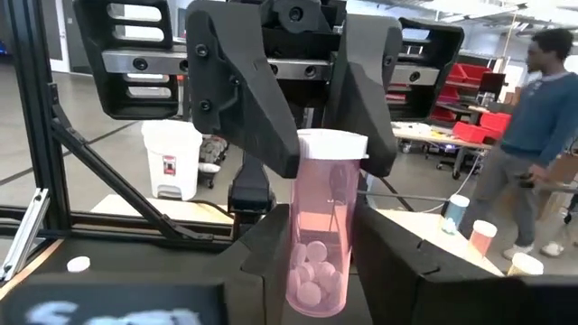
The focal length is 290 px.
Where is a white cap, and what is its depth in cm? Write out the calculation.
Position in the image: (328, 144)
Edge pixels: (300, 143), (367, 143)
Span in pixels = 367 - 300 = 67 px
Real span ≈ 2.1 cm
Depth = focal length · real span / span in pixels = 290 · 2.1 / 67 = 9.1 cm
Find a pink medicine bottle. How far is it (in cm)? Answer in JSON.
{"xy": [323, 194], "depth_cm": 9.5}
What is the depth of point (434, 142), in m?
2.470
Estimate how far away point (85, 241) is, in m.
0.552
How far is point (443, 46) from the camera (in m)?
0.163
